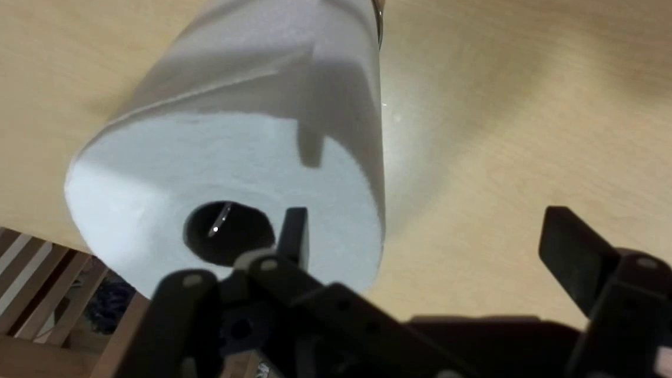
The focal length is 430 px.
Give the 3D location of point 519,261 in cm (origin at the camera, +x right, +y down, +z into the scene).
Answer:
(24.8, 9.8, 58.0)

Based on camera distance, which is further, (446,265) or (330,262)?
(446,265)

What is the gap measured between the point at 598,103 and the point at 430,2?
0.205m

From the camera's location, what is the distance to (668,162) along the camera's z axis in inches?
18.37

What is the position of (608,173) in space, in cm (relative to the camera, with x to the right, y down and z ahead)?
(31.0, -1.8, 48.3)

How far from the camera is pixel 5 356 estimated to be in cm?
79.2

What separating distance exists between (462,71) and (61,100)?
0.458 m

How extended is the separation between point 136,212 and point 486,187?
42.0cm

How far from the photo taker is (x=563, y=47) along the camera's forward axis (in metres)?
0.408

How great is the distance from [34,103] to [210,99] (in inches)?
18.93

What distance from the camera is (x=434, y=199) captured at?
534 millimetres

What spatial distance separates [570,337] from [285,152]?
112 mm

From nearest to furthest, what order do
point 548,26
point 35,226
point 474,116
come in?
1. point 548,26
2. point 474,116
3. point 35,226

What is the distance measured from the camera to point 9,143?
56.1 cm

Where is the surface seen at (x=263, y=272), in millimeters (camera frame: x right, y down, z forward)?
(-19, 22, 113)

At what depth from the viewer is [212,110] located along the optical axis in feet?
0.516

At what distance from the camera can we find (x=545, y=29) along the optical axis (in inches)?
15.76

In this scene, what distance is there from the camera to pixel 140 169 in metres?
0.175

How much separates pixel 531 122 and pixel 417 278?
0.900 ft

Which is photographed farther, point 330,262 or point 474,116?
point 474,116

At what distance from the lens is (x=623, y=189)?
1.619 ft

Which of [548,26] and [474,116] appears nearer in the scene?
[548,26]

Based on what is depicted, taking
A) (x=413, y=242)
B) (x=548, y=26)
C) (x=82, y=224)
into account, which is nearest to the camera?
(x=82, y=224)
